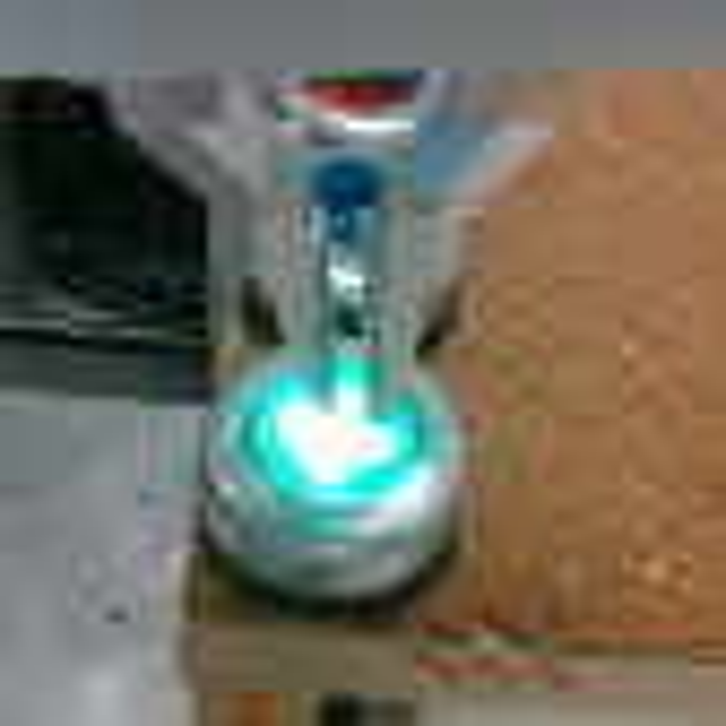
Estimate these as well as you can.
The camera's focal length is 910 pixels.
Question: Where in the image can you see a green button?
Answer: column 341, row 453

